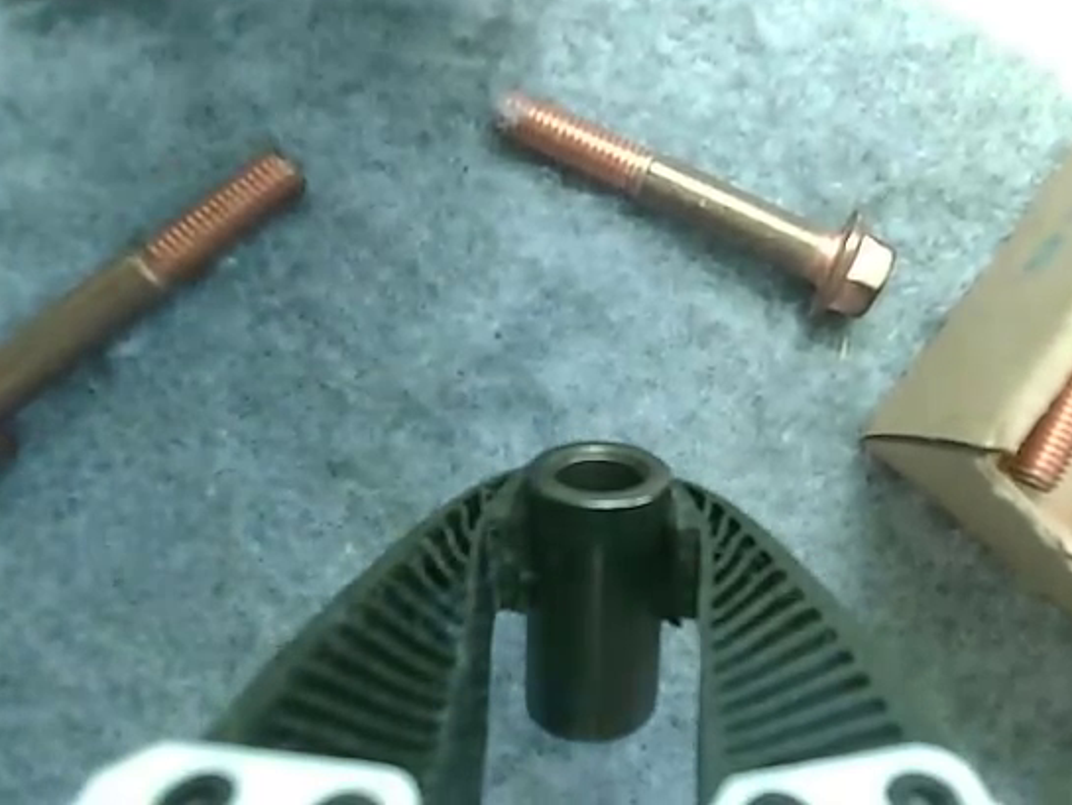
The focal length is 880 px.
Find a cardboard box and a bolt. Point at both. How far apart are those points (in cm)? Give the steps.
Cardboard box: at (1010, 317), depth ≈ 13.5 cm
Bolt: at (693, 207), depth ≈ 15.8 cm
Gap in the image plane ≈ 5.1 cm
Depth gap = 15.8 − 13.5 = 2.3 cm
Total distance = √(gap in the image plane² + depth gap²) = √(5.1² + 2.3²) = 5.6 cm
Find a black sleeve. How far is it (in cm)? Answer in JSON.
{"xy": [589, 589], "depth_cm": 11.5}
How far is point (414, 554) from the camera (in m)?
0.11
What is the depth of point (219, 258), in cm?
15.4
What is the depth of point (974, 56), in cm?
17.2
